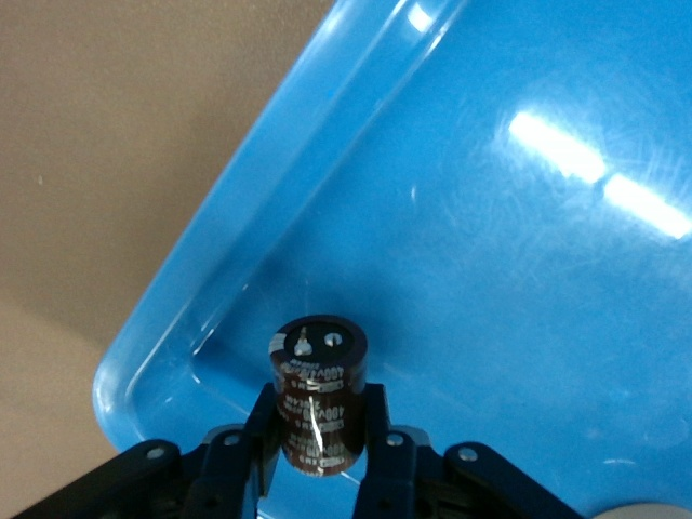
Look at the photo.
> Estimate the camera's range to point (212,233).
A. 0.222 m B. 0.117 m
B
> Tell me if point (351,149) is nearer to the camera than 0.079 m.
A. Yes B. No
B
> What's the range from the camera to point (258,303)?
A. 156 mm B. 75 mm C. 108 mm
A
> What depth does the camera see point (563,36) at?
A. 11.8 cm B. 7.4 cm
A
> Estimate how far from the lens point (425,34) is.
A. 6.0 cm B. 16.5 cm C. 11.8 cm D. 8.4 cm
C
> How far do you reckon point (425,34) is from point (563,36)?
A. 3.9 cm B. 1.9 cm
A
